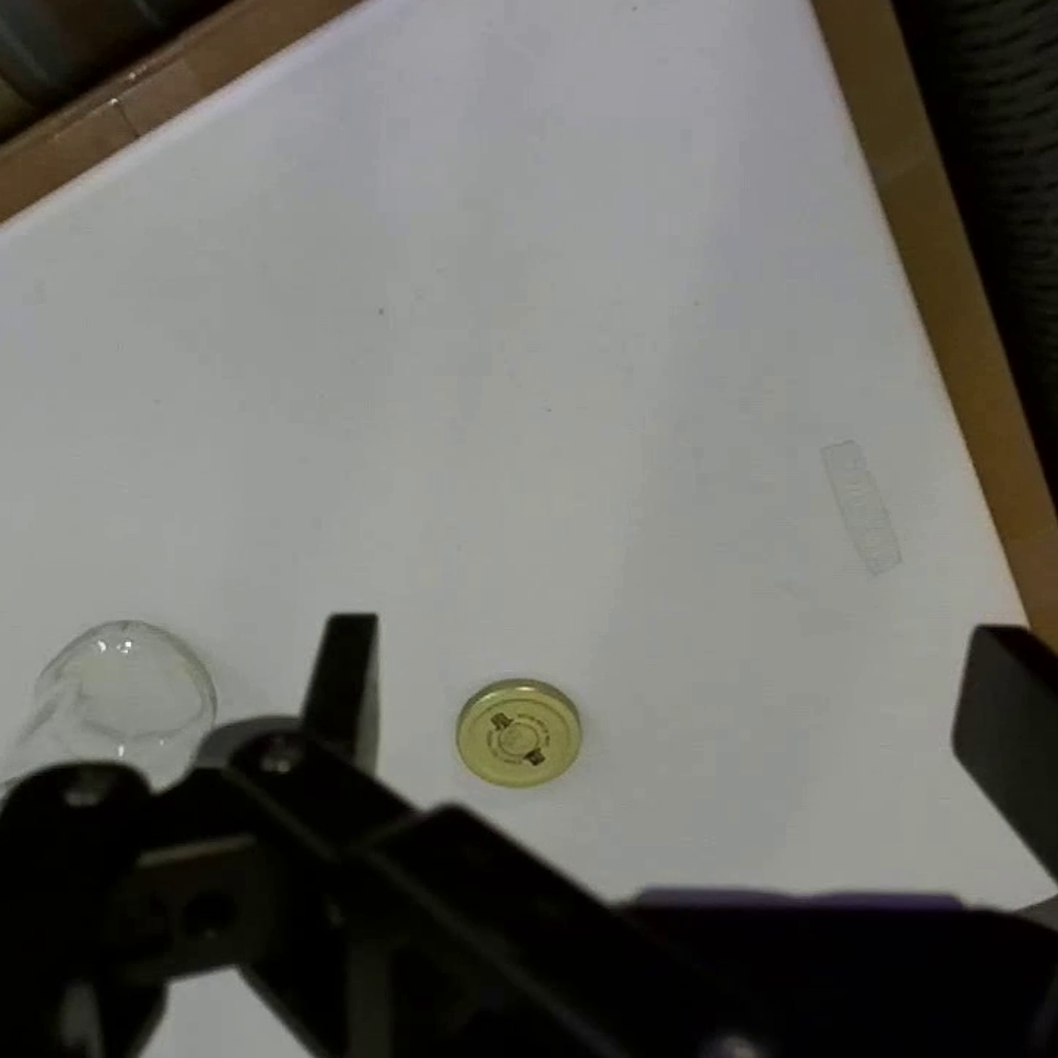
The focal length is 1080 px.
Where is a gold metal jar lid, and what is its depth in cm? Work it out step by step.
Position in the image: (516, 732)
Edges: (457, 733), (581, 733)
Span in pixels = 581 - 457 = 124 px
Physical span ~ 6.7 cm
Depth = focal length * physical span / span in pixels = 1080 * 6.7 / 124 = 58.4 cm
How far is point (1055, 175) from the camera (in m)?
0.519
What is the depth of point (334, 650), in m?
0.143
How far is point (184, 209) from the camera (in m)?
0.463
